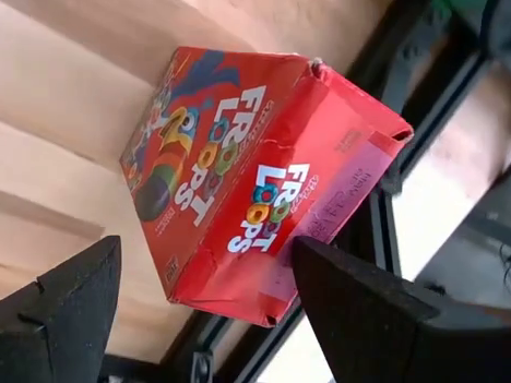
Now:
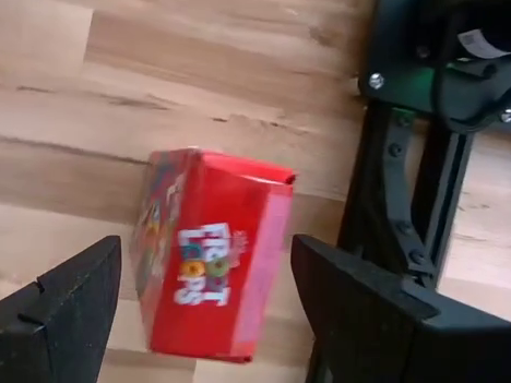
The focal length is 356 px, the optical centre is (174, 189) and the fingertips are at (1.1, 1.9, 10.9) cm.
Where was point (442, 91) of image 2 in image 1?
[500, 3]
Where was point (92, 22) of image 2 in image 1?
out of view
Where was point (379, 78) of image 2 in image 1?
out of view
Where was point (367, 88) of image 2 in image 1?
out of view
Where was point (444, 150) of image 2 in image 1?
[457, 68]
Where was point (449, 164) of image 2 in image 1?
[456, 84]
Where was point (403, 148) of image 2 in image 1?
[419, 53]
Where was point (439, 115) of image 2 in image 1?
[486, 34]
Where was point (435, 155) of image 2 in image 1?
[444, 70]
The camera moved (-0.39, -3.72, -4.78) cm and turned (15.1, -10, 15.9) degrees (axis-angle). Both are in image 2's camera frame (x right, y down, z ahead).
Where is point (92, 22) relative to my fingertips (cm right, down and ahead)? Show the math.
Match in image 1: out of view, so can't triangulate
Depth ≈ 22.3 cm
Right of the camera = (x − centre x) × depth / focal length = (92 − 174) × 22.3 / 356 = -5.1 cm
Down from the camera = (y − centre y) × depth / focal length = (22 − 189) × 22.3 / 356 = -10.5 cm
Offset = (right, down, depth) − fingertips = (-5.1, -10.5, 22.3) − (1.1, 1.9, 10.9) = (-6.2, -12.4, 11.4) cm
Between the fingers? no
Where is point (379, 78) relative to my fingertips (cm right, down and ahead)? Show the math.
Match in image 1: out of view, so can't triangulate
Depth ≈ 22.9 cm
Right of the camera = (x − centre x) × depth / focal length = (379 − 174) × 22.9 / 356 = 13.2 cm
Down from the camera = (y − centre y) × depth / focal length = (78 − 189) × 22.9 / 356 = -7.1 cm
Offset = (right, down, depth) − fingertips = (13.2, -7.1, 22.9) − (1.1, 1.9, 10.9) = (12.1, -9.0, 12.0) cm
Between the fingers? no
